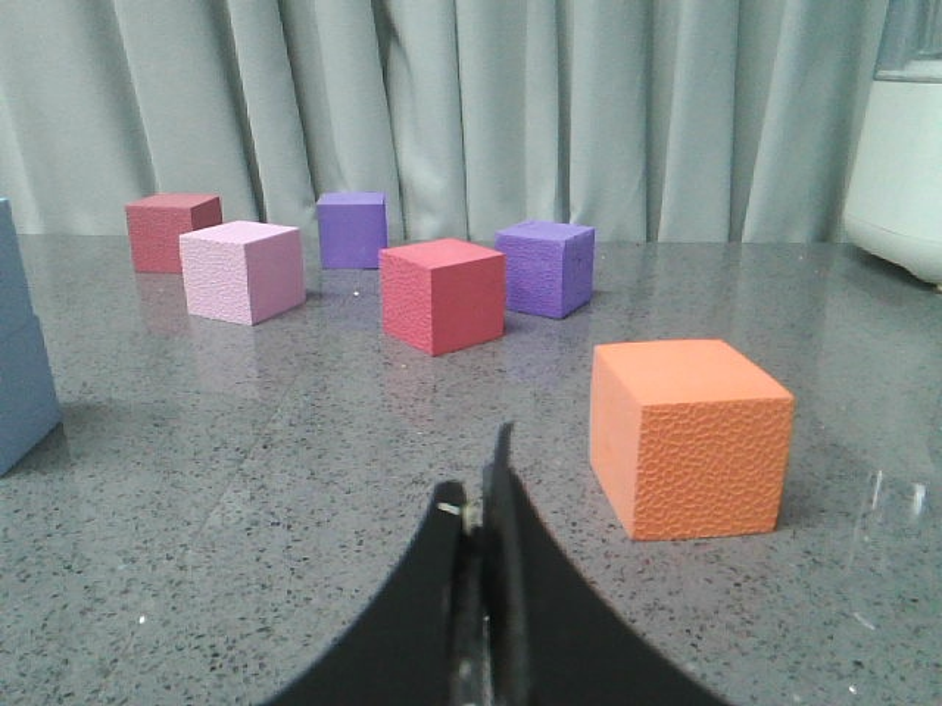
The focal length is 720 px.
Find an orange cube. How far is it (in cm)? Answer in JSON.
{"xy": [688, 433], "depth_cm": 26.8}
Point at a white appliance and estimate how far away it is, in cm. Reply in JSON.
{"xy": [898, 147], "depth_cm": 59.3}
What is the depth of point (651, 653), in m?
0.068
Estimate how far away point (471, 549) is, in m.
0.100
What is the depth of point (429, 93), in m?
0.730
